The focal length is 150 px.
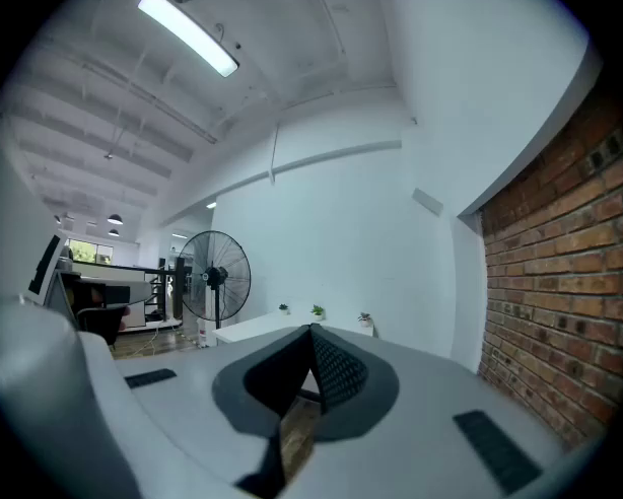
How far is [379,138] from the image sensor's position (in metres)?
1.007

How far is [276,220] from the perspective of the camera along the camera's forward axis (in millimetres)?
1340

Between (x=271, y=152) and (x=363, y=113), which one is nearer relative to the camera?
(x=363, y=113)

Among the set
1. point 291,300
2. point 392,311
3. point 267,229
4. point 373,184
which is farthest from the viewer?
point 267,229

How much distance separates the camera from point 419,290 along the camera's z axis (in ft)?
2.681

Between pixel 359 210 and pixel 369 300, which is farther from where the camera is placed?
pixel 359 210

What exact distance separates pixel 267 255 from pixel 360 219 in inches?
32.63

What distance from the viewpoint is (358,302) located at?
96.0 centimetres

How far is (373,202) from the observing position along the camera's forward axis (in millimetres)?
1021

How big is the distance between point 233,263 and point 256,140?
1520mm

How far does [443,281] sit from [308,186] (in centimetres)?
121.6

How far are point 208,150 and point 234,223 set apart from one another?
6.336ft

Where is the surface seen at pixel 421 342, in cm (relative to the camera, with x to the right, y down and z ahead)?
(68.5, 57.9, 74.7)

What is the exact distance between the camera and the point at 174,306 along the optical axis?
2073 mm

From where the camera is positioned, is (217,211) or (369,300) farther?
(217,211)

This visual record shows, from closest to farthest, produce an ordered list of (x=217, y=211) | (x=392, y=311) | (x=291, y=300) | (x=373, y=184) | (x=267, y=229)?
(x=392, y=311) → (x=373, y=184) → (x=291, y=300) → (x=267, y=229) → (x=217, y=211)

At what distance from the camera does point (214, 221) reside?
177.0 cm

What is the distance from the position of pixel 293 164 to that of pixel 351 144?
552mm

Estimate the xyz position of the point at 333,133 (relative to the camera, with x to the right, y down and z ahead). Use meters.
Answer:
(0.195, -1.049, 1.185)

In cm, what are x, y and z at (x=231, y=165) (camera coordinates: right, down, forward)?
(-104.5, -109.9, 174.2)

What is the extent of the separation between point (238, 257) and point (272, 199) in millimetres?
668

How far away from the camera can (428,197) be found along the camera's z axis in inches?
30.09

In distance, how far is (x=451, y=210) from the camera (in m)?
0.684
